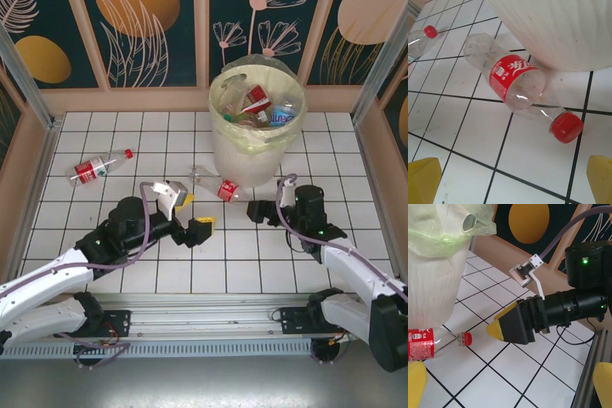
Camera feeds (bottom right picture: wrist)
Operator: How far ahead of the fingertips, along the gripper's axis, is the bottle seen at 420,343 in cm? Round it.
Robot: 18 centimetres from the fingertips.
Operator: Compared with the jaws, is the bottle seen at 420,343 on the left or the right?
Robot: Left.
